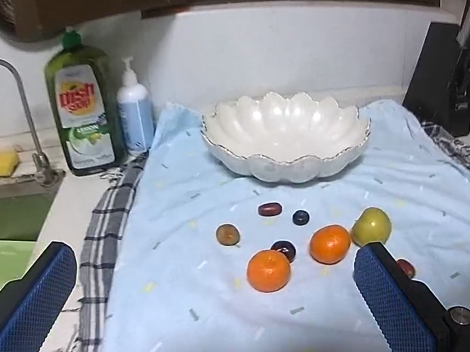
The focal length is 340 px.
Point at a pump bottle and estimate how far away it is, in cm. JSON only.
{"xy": [134, 110], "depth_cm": 58.9}
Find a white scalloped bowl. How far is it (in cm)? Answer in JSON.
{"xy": [286, 135], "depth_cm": 63.8}
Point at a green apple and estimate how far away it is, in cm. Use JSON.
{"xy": [371, 225], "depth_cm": 34.5}
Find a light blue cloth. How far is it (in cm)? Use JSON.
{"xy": [247, 324], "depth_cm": 28.6}
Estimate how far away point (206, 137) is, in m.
0.547
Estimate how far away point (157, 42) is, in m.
0.615
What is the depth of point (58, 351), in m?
0.262
